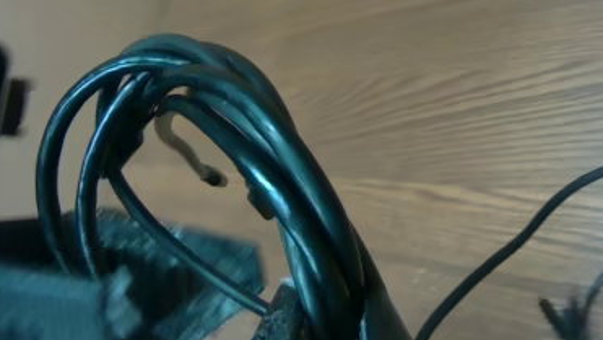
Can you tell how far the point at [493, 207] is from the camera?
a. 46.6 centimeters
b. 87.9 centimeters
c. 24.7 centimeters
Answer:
a
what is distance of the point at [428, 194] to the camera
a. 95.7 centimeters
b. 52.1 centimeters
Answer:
b
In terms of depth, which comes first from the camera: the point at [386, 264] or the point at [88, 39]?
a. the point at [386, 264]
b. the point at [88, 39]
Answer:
a
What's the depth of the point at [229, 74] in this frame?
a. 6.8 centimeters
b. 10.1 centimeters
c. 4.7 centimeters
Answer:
b
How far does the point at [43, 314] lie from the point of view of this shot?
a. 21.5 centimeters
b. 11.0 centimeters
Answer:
b
